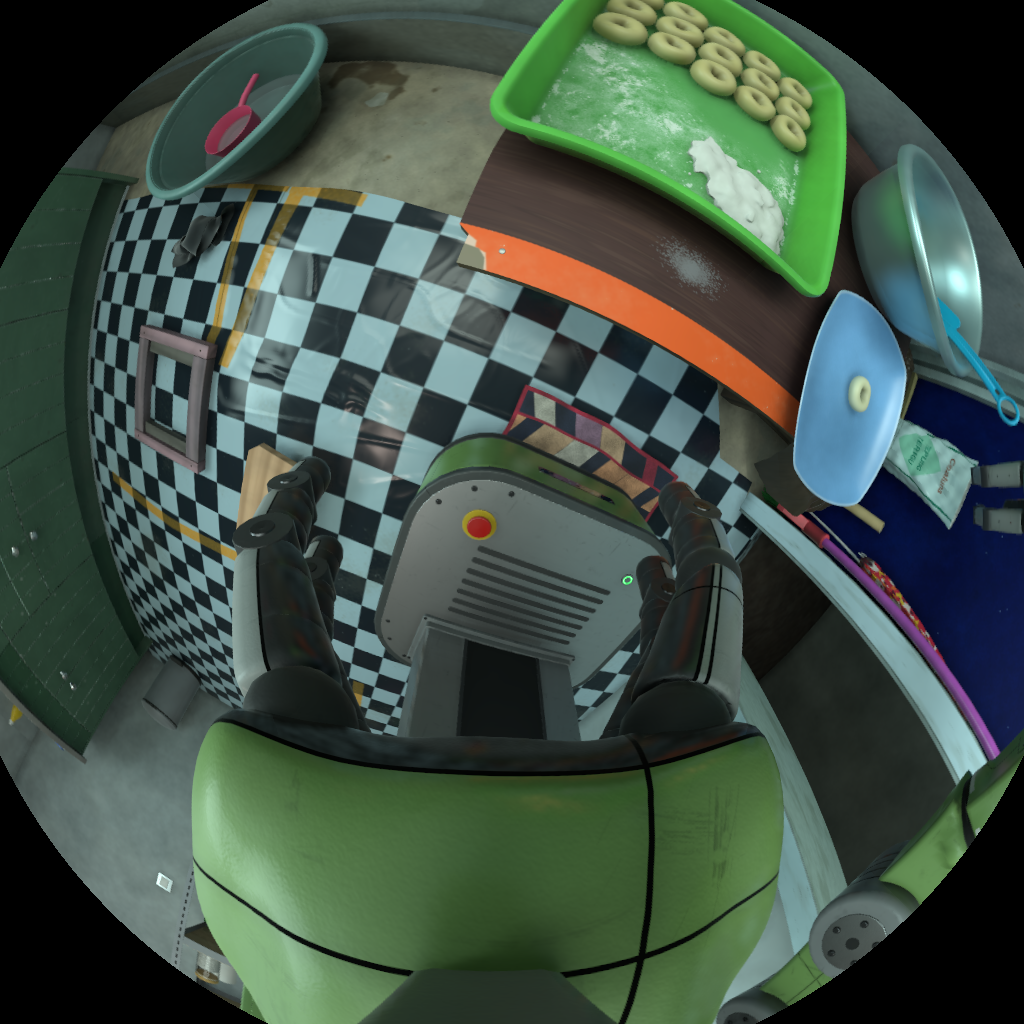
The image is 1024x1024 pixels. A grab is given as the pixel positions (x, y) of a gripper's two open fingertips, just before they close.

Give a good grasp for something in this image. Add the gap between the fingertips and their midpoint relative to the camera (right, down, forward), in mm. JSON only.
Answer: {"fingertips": [[459, 525], [500, 526]], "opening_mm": 56, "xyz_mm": [-44, 20, 466]}

